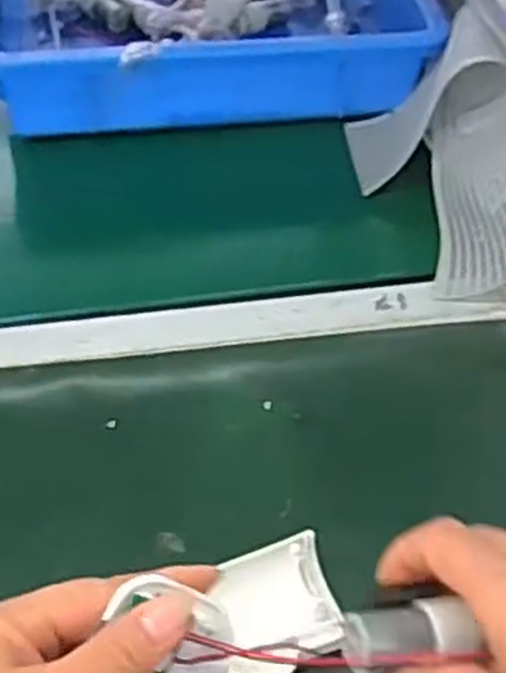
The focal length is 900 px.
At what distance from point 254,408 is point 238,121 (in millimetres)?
302

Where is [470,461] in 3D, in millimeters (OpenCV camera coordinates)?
(145, 84, 602)

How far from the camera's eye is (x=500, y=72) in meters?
0.695

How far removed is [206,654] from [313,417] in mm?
271

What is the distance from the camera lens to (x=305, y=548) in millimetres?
484

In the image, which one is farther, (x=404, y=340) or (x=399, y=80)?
(x=399, y=80)

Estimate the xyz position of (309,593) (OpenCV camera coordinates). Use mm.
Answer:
(30, 138, 475)

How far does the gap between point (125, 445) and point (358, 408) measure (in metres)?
0.155

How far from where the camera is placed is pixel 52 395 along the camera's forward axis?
0.577 m

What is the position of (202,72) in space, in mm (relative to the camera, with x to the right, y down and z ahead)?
(-41, -209, 739)

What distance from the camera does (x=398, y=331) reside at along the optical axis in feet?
2.040

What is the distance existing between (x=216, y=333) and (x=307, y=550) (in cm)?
17.7

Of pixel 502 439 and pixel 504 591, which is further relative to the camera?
pixel 502 439

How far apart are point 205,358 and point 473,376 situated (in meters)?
0.185

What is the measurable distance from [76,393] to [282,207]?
34.5 centimetres

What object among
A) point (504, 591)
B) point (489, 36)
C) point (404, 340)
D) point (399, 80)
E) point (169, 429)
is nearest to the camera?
point (504, 591)

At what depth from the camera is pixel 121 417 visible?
0.565 m

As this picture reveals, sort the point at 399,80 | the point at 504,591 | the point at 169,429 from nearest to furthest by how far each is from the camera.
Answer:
the point at 504,591
the point at 169,429
the point at 399,80

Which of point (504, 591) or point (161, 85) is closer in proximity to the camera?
point (504, 591)

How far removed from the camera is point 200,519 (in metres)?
0.524

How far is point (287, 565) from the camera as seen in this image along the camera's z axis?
0.476m

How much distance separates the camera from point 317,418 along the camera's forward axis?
23.03 inches

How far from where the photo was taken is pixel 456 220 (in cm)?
67.9
